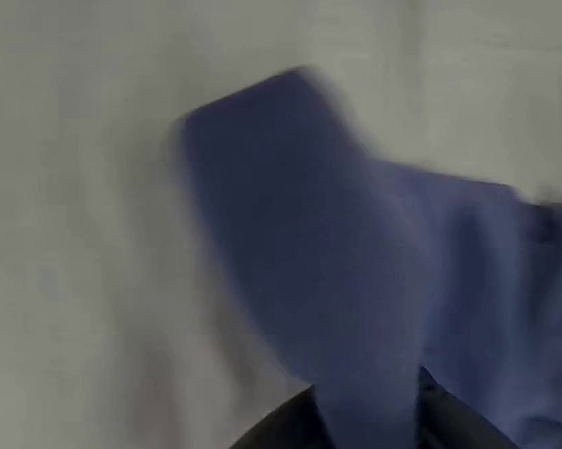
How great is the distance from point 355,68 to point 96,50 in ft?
0.596

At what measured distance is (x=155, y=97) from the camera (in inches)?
9.00

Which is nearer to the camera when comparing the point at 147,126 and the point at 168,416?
the point at 168,416

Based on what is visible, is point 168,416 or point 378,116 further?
point 378,116

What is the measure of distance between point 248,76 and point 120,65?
0.293 ft

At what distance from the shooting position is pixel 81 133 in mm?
223

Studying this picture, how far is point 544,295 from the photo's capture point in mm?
209

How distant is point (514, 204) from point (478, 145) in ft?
0.160

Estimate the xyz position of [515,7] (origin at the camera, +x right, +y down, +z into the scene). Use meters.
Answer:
(0.203, -0.202, 0.265)

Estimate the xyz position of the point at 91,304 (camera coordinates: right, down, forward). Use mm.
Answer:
(-109, 45, 203)

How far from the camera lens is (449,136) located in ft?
0.773

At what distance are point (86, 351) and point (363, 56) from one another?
25.3 cm

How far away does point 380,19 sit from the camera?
9.80 inches

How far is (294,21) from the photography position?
0.245 meters

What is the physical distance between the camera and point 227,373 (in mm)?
200

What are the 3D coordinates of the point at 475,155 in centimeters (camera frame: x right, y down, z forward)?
(13.1, -4.8, 23.4)

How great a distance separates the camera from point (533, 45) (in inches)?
10.13

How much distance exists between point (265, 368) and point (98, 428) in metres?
0.107

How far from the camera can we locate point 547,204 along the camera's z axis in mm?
229

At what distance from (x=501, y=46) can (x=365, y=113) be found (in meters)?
0.147

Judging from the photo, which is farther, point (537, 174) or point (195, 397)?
point (537, 174)
